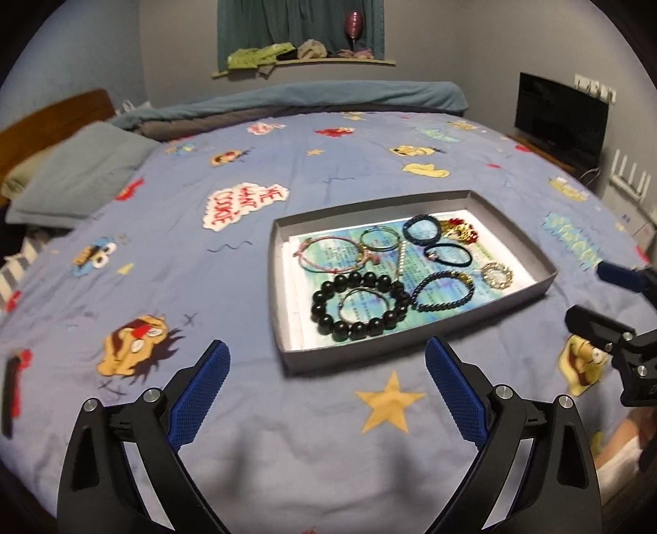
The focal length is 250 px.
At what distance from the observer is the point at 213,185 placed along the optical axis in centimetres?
47.8

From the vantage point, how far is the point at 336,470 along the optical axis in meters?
0.140

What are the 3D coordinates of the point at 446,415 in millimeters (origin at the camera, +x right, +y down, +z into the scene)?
(93, 114, 162)

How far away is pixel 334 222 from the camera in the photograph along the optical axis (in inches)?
12.83

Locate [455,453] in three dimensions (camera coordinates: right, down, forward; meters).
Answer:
(0.099, 0.141, 0.141)

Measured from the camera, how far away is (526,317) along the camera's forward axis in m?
0.197

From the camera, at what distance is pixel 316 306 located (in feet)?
0.741

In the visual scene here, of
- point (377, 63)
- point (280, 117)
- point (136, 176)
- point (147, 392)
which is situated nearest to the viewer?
point (147, 392)

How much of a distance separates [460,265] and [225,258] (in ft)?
0.941

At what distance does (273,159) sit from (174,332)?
0.478 m

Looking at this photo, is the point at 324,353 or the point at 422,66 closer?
the point at 324,353

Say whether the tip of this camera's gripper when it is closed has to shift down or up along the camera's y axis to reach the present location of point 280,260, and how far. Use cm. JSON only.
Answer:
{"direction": "up", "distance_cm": 4.8}

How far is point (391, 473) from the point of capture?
13.6cm

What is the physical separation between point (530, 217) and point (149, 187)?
2.785 ft

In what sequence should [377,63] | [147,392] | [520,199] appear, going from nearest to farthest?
[147,392], [520,199], [377,63]

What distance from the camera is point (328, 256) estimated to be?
0.295m

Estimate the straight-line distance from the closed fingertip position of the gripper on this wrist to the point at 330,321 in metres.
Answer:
0.084

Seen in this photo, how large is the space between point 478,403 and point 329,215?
0.286 m

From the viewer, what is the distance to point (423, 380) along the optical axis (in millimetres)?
181

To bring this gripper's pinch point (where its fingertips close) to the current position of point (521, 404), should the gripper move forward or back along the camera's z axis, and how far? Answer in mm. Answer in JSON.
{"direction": "back", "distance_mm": 76}

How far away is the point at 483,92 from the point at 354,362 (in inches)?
94.56

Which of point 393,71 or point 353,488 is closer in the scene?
point 353,488

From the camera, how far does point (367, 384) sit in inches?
7.20

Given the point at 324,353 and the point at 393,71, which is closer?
the point at 324,353

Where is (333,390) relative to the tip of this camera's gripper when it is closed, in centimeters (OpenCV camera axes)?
(0.4, 5.7, 5.1)

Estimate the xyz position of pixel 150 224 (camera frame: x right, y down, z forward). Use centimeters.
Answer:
(-33.2, -8.7, 38.0)

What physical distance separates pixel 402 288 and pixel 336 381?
0.351 feet
